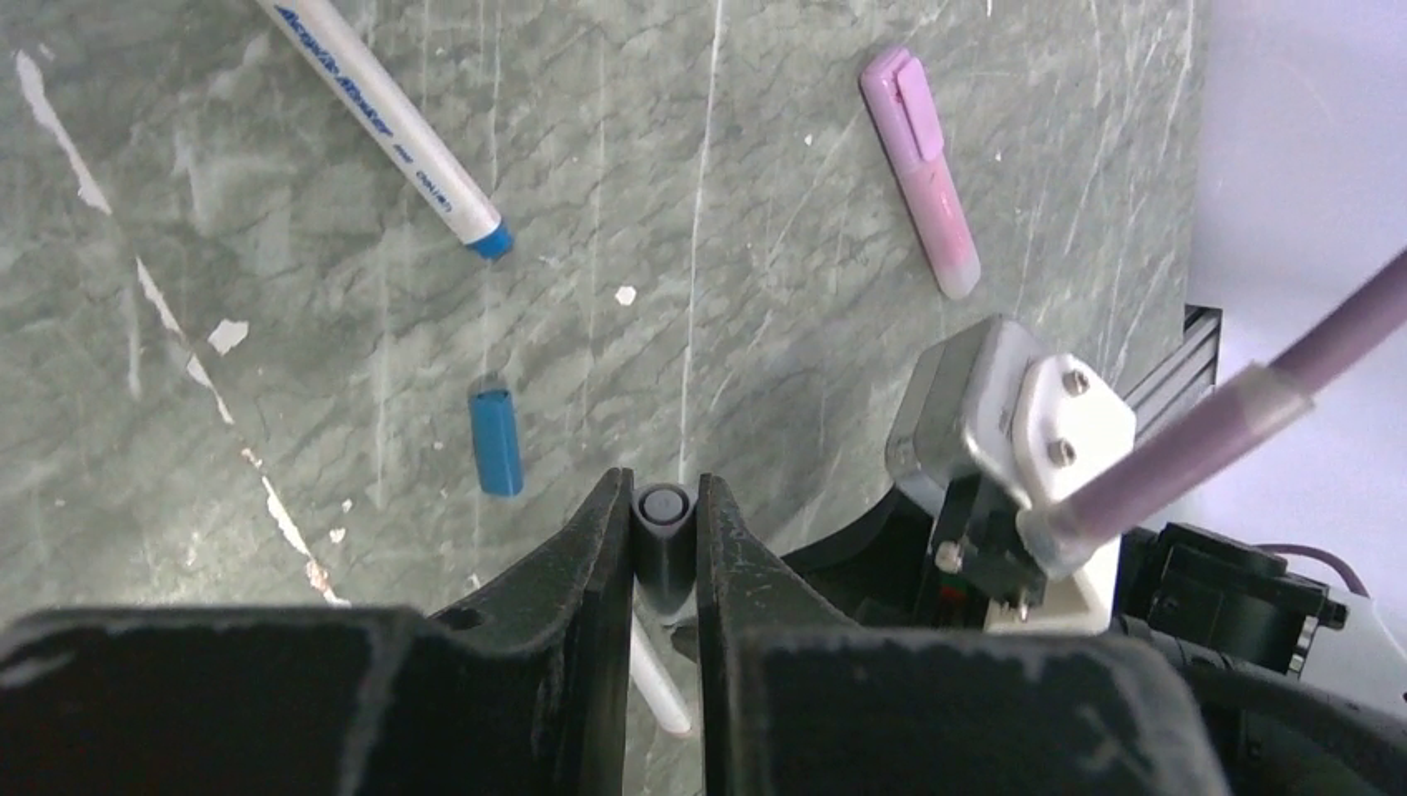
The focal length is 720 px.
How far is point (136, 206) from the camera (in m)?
0.15
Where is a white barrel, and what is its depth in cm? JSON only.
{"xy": [659, 689], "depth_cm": 27.6}
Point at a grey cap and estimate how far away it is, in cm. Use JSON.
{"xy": [664, 539], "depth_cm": 12.5}
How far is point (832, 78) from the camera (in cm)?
27.1
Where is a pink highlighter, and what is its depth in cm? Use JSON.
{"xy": [923, 198], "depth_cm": 30.5}
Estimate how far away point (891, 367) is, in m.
0.34
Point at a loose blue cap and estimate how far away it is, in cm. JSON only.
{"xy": [495, 438], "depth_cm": 21.1}
